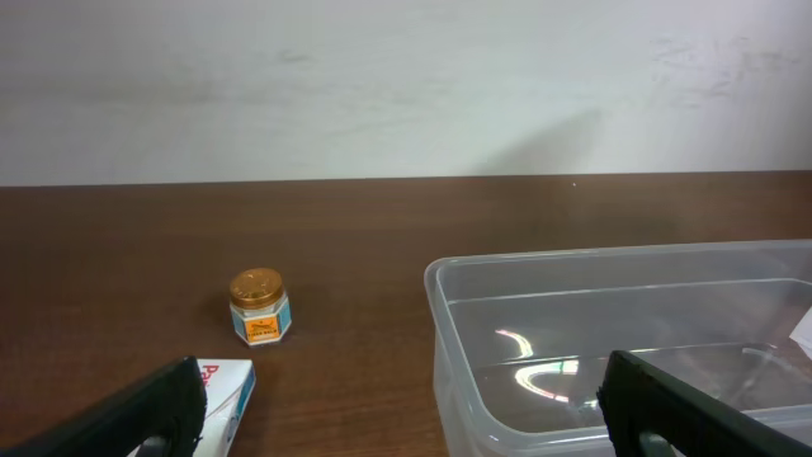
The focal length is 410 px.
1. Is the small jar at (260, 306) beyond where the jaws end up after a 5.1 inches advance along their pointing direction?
yes
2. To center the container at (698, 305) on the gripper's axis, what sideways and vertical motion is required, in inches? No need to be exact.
right: 9, then down: 5
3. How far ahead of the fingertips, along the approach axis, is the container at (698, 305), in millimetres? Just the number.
200
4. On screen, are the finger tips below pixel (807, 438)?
no
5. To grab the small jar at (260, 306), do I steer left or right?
left
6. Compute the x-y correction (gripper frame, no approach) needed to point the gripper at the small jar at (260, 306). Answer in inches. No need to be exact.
left: 4, then down: 4
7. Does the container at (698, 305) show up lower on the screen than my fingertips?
no
